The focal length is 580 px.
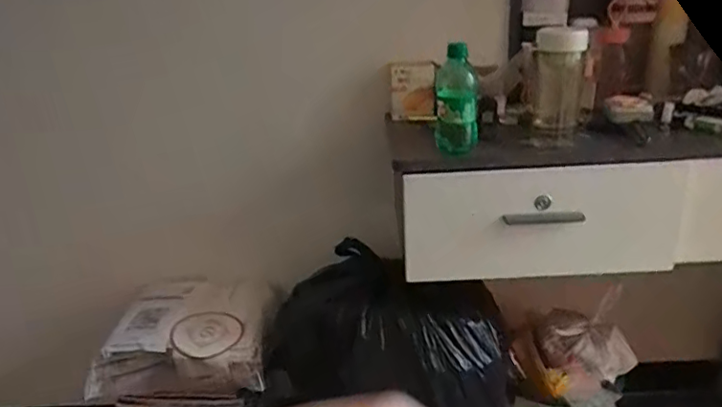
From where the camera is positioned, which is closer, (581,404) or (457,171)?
(457,171)

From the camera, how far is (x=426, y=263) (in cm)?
92.4

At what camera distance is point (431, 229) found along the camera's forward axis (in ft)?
2.99

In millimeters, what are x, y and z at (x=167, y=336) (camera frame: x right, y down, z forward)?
(-362, 249, 1077)

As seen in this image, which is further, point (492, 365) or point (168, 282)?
point (168, 282)

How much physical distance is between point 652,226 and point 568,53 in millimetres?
294

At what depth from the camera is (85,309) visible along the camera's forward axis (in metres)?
1.19

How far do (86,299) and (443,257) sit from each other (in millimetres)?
731

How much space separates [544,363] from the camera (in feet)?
3.90

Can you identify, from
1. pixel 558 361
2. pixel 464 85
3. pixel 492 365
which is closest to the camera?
pixel 464 85

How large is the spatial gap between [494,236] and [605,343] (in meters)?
0.42

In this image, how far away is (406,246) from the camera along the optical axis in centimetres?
92.4

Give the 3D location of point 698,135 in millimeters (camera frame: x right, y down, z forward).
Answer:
(548, -110, 939)

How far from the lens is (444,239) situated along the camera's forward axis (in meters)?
0.91

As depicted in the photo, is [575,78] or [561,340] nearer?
[575,78]

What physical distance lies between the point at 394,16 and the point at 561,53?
27.2 cm

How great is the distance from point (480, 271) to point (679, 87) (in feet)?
1.70

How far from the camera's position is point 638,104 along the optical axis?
3.199ft

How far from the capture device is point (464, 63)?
2.836 feet

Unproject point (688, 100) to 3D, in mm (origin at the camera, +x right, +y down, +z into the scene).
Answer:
(566, -179, 1002)

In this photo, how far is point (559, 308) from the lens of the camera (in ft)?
4.16

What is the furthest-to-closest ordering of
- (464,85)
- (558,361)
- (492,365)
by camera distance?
(558,361) > (492,365) > (464,85)

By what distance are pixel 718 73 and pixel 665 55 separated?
10.8 cm
